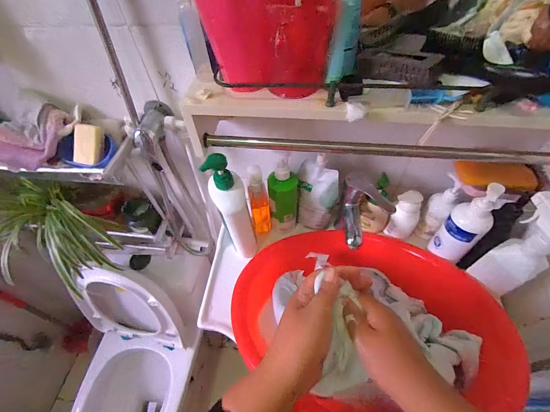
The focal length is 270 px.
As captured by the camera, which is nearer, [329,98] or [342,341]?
[342,341]

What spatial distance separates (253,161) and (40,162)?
402mm

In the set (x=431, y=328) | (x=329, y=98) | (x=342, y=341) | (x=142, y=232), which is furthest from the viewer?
(x=142, y=232)

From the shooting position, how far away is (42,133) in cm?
49.1

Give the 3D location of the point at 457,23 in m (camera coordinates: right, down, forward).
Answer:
(0.251, -0.252, 0.389)

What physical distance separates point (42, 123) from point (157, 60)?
0.254 m

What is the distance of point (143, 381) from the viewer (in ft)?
3.325

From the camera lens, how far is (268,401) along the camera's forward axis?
23.2 cm

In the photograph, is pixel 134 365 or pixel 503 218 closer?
pixel 503 218

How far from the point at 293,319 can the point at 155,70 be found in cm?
45.4

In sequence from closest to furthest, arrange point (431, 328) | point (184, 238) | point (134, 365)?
point (431, 328), point (184, 238), point (134, 365)

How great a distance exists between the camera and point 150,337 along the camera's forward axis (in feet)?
2.966

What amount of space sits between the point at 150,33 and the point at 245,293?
441 millimetres

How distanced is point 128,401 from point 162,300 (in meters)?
0.544

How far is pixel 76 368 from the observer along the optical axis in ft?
3.993

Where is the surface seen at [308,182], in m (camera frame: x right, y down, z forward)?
(0.069, -0.048, 0.560)

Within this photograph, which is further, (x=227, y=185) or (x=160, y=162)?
(x=160, y=162)

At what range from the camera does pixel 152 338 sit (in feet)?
2.965

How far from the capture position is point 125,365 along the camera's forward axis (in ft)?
3.125

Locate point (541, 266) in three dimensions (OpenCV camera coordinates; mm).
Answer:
(404, 93, 421)

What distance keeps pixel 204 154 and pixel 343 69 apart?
242mm

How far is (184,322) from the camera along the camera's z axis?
85.6cm

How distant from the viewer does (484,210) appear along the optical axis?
468mm
